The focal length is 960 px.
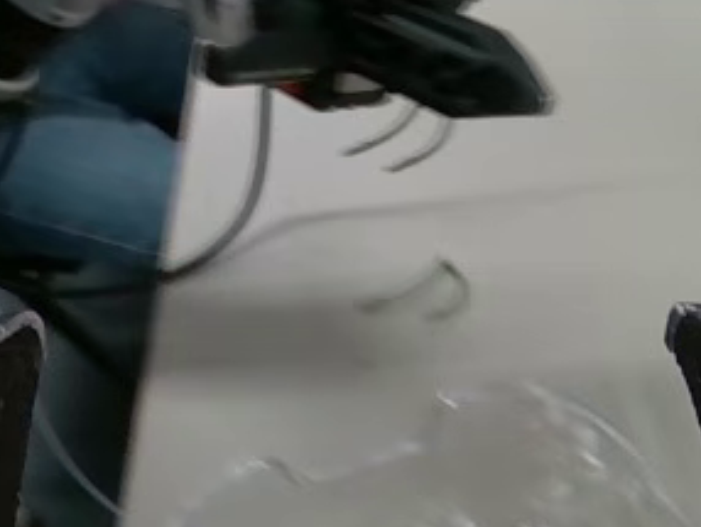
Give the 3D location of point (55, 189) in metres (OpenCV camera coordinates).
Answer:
(-0.267, -0.066, 0.848)

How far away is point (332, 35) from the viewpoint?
0.346m

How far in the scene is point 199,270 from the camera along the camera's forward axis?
1.642 ft

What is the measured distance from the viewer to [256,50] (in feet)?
1.163

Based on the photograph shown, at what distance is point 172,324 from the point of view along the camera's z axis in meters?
0.475

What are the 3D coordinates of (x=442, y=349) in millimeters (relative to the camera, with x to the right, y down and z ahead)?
(41, 39, 438)

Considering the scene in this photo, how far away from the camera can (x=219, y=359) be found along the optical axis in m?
0.454

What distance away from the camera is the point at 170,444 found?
418 millimetres

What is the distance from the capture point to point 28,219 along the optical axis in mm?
847

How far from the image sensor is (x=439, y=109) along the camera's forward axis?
1.112 feet

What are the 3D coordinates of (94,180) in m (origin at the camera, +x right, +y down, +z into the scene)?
(-0.231, -0.075, 0.848)

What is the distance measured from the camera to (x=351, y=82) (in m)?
0.359
